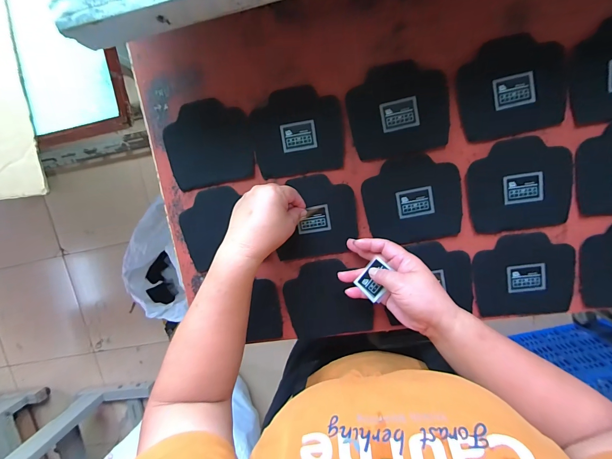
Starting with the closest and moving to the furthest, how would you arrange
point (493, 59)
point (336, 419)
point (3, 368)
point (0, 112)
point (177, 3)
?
point (336, 419), point (177, 3), point (493, 59), point (0, 112), point (3, 368)

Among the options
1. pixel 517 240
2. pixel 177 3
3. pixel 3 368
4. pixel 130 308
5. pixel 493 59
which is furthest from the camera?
pixel 3 368

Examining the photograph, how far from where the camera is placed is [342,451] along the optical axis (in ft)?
0.817

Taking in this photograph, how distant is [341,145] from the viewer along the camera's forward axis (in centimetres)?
42.5

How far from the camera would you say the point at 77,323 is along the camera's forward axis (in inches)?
65.03

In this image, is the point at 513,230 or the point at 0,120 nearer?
the point at 513,230

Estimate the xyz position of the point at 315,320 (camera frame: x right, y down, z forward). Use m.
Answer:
(0.015, 0.140, 0.466)

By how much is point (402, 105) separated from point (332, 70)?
0.350 feet

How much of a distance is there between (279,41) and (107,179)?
132.0 cm

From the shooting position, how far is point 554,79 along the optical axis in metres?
0.387

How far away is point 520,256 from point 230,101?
0.466m

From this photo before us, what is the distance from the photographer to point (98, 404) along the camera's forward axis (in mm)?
1532

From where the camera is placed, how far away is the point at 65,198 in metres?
1.401

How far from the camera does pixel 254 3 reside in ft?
1.090

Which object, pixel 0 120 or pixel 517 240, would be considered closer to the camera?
pixel 517 240

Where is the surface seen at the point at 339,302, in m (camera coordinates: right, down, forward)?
(0.050, 0.110, 0.458)

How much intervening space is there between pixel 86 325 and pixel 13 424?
0.654 m

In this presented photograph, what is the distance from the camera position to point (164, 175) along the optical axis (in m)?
0.462

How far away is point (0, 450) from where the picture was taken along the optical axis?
1.471m

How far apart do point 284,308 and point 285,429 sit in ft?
0.655

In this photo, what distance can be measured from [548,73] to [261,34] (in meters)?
0.378

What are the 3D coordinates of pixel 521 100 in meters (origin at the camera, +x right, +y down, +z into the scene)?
(0.280, -0.168, 0.392)

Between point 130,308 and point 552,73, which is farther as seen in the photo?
point 130,308
